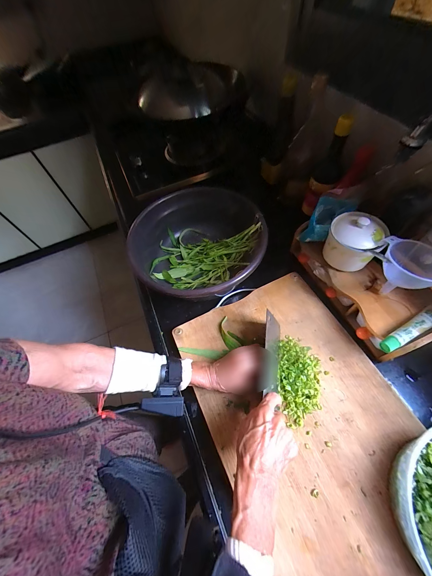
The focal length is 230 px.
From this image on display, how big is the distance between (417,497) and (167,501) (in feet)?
1.12

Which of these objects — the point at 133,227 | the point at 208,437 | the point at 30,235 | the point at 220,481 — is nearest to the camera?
the point at 220,481

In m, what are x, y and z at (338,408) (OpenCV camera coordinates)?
(0.217, 0.214, 0.406)

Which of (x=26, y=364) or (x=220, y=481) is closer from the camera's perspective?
(x=26, y=364)

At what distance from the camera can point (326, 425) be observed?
395 mm

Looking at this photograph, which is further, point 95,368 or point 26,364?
point 95,368

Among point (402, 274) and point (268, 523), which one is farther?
point (402, 274)

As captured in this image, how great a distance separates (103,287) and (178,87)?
1369mm

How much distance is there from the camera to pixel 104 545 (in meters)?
0.26

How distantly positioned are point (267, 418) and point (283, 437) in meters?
0.03

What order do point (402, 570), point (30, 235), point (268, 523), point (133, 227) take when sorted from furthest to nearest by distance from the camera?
point (30, 235)
point (133, 227)
point (402, 570)
point (268, 523)

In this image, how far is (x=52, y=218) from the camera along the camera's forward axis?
151.2 cm

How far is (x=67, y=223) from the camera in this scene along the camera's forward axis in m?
1.56

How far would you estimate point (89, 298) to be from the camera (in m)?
1.72

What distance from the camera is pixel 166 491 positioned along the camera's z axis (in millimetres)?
337

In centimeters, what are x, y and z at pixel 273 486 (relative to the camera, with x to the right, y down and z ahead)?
(6.7, 23.1, 26.7)

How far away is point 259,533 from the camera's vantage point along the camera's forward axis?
23.5 centimetres

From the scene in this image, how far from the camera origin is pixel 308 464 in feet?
1.21

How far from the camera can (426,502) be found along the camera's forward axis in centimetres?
29.9

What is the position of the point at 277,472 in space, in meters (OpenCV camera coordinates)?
(0.075, 0.224, 0.278)

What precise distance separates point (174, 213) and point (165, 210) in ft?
0.08

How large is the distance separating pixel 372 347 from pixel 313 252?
8.90 inches

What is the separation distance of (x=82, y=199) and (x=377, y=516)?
179.3cm
